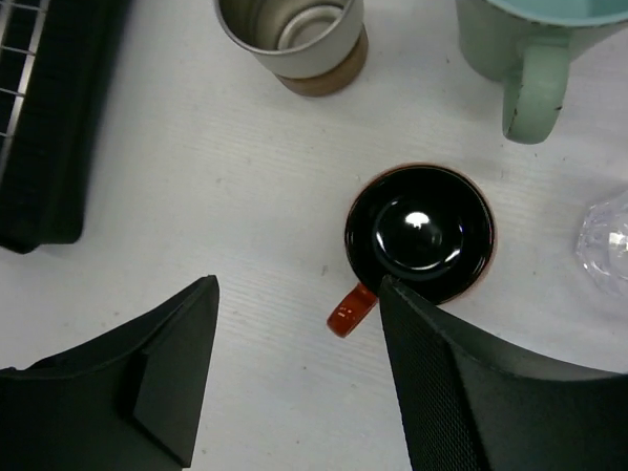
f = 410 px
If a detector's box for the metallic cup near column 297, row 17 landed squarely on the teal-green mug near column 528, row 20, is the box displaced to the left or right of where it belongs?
right
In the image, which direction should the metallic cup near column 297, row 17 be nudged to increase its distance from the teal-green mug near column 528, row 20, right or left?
left
